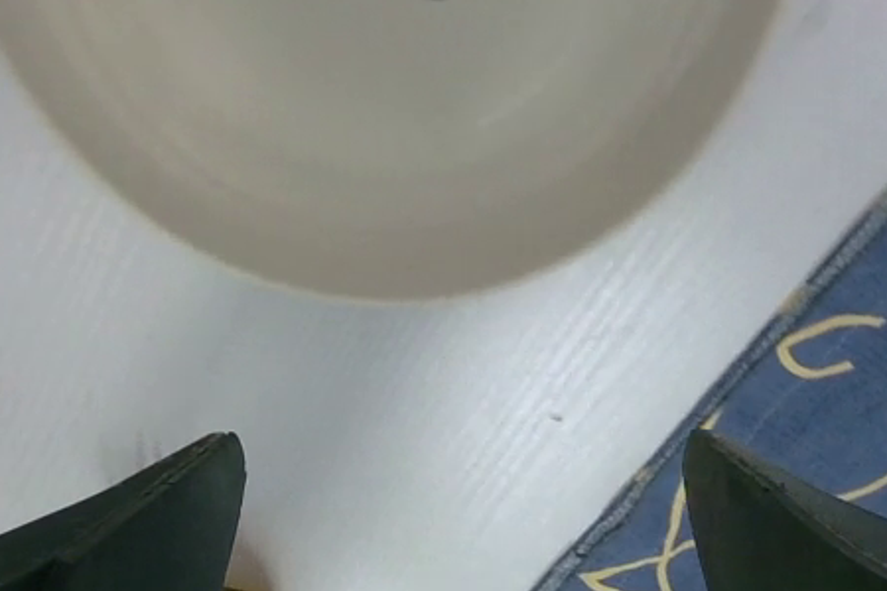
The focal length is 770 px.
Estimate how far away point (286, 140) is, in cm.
21.8
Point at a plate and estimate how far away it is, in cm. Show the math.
Pixel: (395, 89)
Edge pixels: (26, 88), (736, 88)
Size in the image = 736 − 26 = 710 px
Actual size ≈ 19.7 cm
Distance = focal length × actual size ÷ size in the image = 770 × 19.7 ÷ 710 = 21.4 cm
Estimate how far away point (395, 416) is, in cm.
26.2
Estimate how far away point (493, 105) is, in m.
0.218
